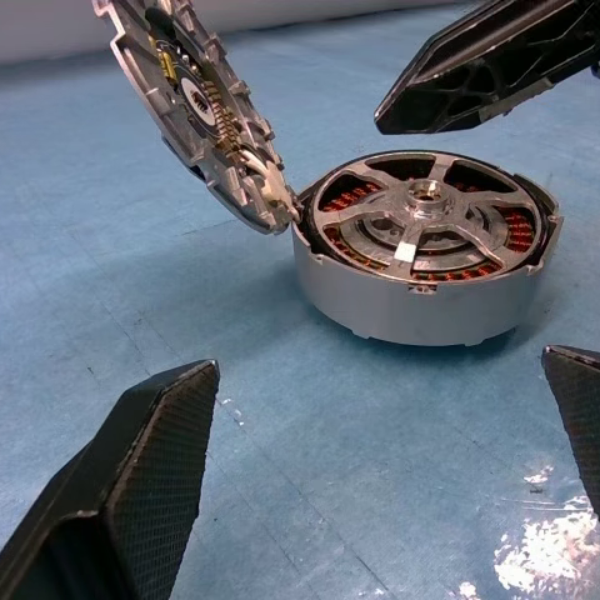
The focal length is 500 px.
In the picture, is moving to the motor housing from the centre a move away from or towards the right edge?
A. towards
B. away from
A
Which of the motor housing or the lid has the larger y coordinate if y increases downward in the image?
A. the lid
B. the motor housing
B
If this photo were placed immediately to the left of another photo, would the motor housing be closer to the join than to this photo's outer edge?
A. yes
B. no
A
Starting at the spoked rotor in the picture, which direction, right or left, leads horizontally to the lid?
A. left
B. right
A
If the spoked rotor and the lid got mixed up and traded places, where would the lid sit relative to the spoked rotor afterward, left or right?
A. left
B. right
B
